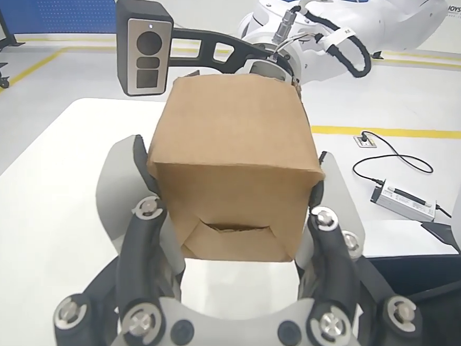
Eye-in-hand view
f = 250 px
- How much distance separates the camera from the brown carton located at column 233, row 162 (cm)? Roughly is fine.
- Roughly 10 centimeters.
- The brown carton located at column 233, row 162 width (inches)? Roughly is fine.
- I'd put it at 3 inches.
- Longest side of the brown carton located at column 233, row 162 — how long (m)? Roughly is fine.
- 0.10 meters or so.
